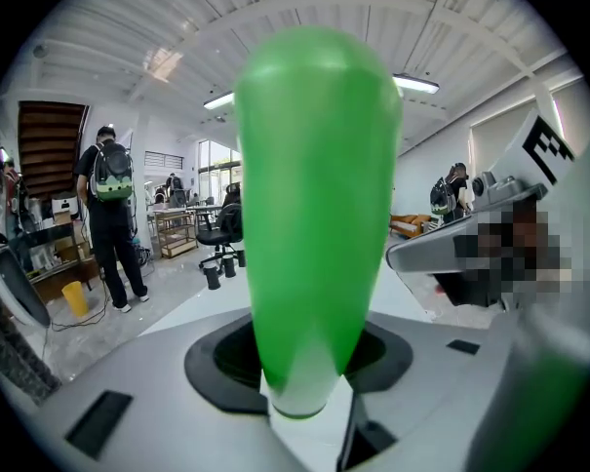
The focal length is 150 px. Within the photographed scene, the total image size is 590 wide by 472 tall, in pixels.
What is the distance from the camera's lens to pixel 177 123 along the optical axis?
2.095m

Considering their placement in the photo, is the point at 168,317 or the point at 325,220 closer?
the point at 325,220

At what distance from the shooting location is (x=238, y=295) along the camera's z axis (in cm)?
46.5

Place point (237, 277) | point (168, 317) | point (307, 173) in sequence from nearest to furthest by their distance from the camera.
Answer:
1. point (307, 173)
2. point (168, 317)
3. point (237, 277)

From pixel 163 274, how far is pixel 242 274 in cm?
173.6

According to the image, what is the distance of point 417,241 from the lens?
90 millimetres

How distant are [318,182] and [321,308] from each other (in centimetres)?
4.5

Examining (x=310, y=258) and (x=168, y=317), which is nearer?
(x=310, y=258)

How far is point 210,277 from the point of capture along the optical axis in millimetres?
453

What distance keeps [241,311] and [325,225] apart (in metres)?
0.438

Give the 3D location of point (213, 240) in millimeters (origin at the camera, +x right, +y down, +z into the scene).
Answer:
(-959, 53, 1594)

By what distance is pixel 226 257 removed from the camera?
0.543 meters

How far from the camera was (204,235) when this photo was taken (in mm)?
1716

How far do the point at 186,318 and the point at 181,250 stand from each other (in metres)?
2.453

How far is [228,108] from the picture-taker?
7.513ft

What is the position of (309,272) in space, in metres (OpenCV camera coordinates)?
(0.005, 0.012, 0.048)

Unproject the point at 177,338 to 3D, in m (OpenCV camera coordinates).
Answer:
(-0.280, 0.248, 0.254)

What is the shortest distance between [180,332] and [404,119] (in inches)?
174.11

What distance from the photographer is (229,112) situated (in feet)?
7.979

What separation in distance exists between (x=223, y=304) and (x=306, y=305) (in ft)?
1.500

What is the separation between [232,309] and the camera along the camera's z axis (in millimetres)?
390

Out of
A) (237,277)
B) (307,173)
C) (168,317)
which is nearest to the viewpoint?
(307,173)

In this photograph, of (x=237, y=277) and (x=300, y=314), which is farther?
(x=237, y=277)
